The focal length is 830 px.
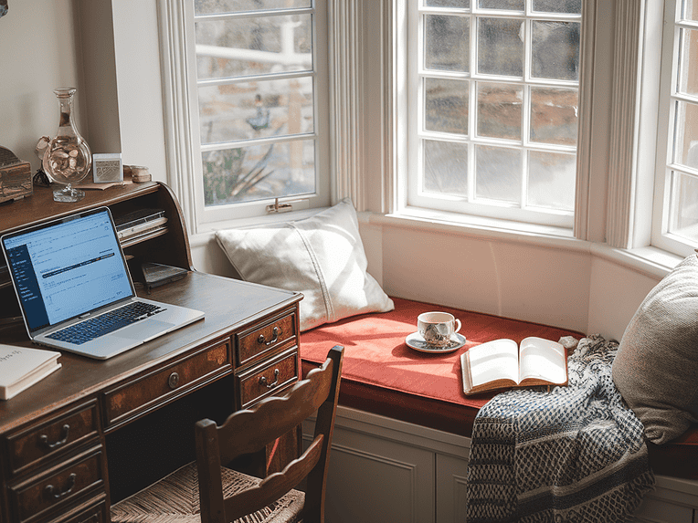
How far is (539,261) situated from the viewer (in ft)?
10.2

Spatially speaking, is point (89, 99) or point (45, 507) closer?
point (45, 507)

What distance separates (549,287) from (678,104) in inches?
31.4

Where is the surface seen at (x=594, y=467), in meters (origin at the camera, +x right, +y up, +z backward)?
(0.67, -0.57, -2.28)

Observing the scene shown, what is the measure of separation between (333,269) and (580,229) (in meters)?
0.92

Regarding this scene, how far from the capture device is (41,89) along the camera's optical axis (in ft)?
8.83

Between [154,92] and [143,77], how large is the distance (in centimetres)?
7

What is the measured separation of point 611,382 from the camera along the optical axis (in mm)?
2547

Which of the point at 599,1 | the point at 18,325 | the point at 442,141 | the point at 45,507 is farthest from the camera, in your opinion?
the point at 442,141

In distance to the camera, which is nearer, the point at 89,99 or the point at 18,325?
the point at 18,325

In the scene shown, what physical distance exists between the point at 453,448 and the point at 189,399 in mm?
849

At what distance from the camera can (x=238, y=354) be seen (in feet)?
7.71

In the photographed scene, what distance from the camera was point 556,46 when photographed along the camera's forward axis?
9.91 feet

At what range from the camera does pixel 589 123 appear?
292cm

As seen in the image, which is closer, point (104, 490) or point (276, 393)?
point (104, 490)

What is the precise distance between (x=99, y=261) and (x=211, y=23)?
116cm

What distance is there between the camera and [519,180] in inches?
127

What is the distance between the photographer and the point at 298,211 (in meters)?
3.41

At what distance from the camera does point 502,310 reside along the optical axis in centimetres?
325

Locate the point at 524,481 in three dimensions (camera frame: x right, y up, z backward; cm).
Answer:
(50, -62, -234)

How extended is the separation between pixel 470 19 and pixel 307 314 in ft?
4.20

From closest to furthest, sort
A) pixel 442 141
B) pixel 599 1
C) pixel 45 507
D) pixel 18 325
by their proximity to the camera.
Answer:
pixel 45 507 → pixel 18 325 → pixel 599 1 → pixel 442 141

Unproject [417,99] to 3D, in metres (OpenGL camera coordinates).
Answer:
(0.27, 0.65, -3.34)
